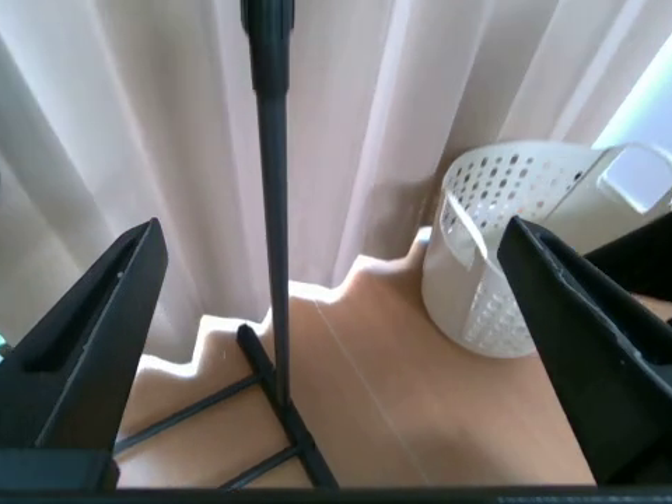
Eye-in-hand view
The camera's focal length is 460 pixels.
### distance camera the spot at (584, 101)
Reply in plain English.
The range from the camera to the spot at (584, 101) is 108.7cm.

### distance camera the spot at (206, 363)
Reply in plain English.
The range from the camera to the spot at (206, 363) is 99.3cm.

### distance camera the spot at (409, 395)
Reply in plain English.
The range from the camera to the spot at (409, 395) is 98.8cm.

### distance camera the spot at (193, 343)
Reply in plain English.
The range from the camera to the spot at (193, 343) is 96.4cm.

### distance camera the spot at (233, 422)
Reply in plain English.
The range from the camera to the spot at (233, 422) is 92.1cm.

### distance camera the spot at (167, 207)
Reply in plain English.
The range from the camera to the spot at (167, 207) is 71.3cm.

